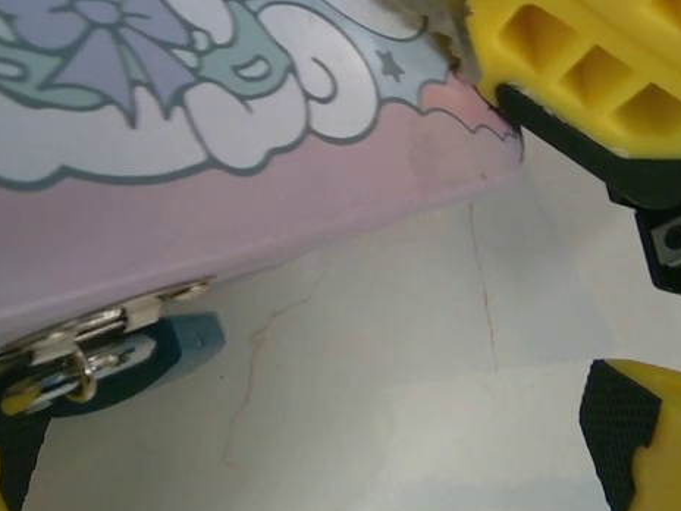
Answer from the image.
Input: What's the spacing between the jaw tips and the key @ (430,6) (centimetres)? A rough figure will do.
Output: It measures 7 centimetres.
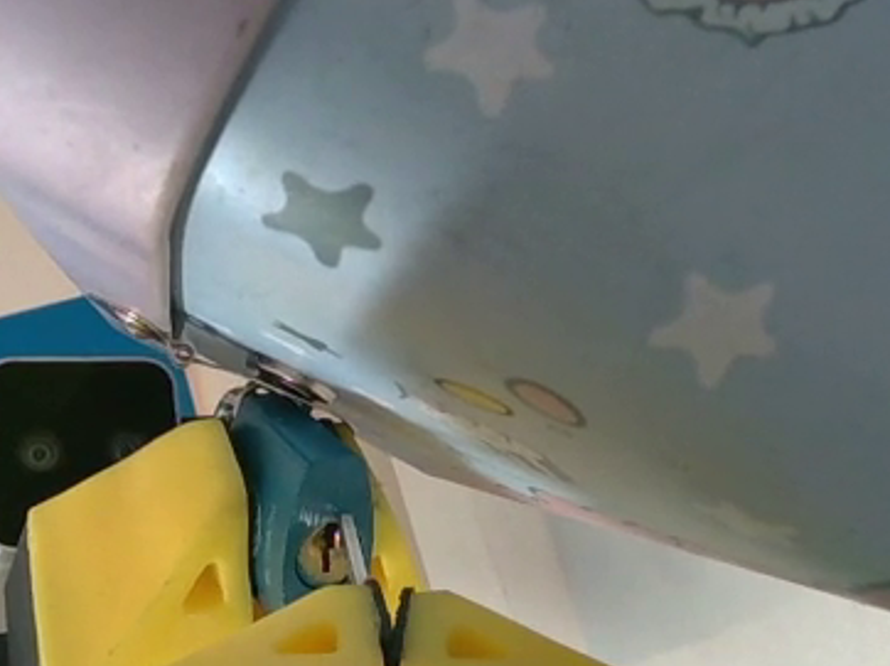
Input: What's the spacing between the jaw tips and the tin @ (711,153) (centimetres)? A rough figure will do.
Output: It measures 6 centimetres.
